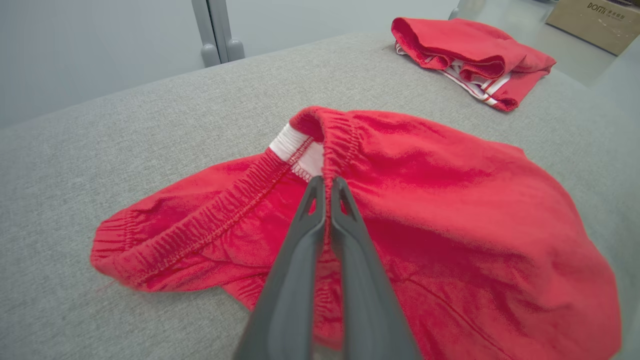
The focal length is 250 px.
Prompt: Which one is farther, camera-wise: the white label @ (292, 147) or the point at (353, 232)?
Response: white label @ (292, 147)

Prompt: The point at (477, 27) closer than the point at (502, 188)? (Y/N)
Response: N.

Prompt: In this picture, how far from the camera is the point at (289, 135)? In inches, please.
Response: 5.8

Prompt: What's the distance between the point at (502, 188) and the white label @ (292, 147)? In inches, please.
Response: 5.0

